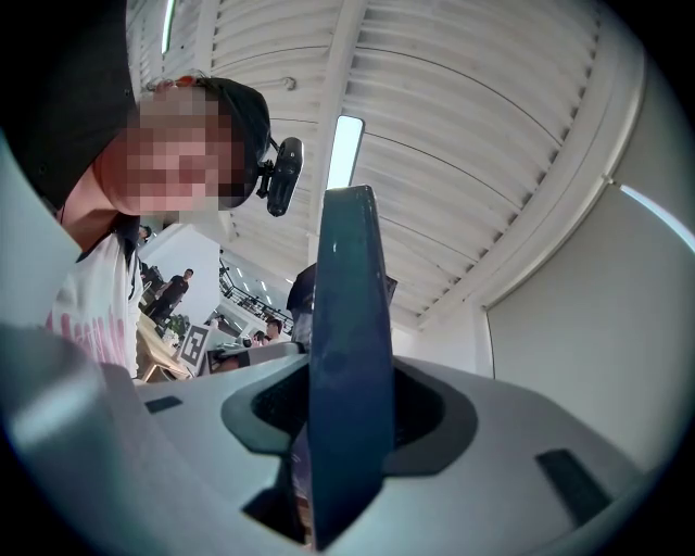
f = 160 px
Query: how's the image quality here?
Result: It's bright enough to see clearly, with strong fisheye distortion, dark corners and a pixelated patch over one face.
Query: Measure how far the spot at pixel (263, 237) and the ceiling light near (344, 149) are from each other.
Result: Best guess: 2.06 m.
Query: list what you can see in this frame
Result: A person in a dark cap with a small device on it, gripper parts, a dark upright slab, ceiling lights, a white ceiling, and people and a table in the background.
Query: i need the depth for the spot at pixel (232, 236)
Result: 2.74 m or so.
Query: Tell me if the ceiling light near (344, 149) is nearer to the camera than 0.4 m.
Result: No.
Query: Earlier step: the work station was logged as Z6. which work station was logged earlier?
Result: Station Z6
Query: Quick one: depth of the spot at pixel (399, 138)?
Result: It's about 1.05 m away.
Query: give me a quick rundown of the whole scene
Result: A wide fisheye view looks up past a grey gripper with a dark bluish slab standing upright in the middle. A person in a dark cap with a device clipped to it leans in from the left, face pixelated. Behind them is a bright indoor space with a ribbed white ceiling, a table and other people.
